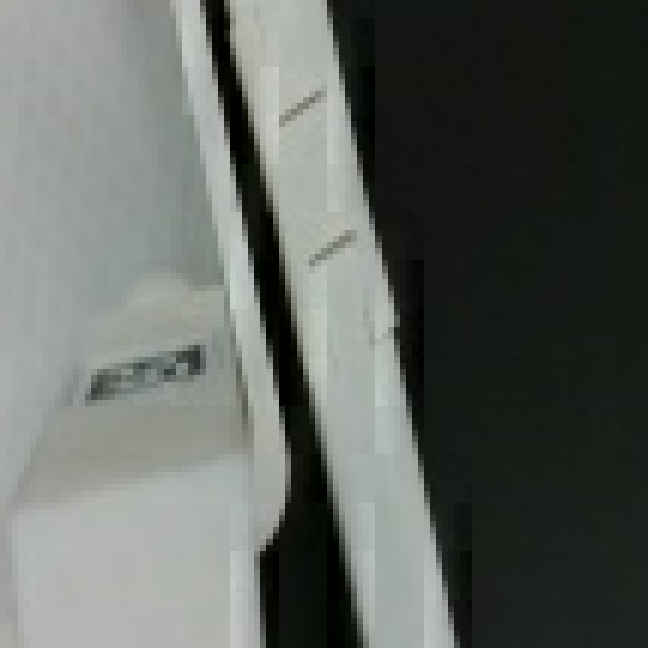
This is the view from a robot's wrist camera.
1. In this picture, how far from the camera is the point at (469, 596) in inches?
10.3
2. i need the depth for the point at (554, 396)
Report lengths in inches.
10.2
3. What's the depth of the point at (396, 414) in this frame in inches?
8.8
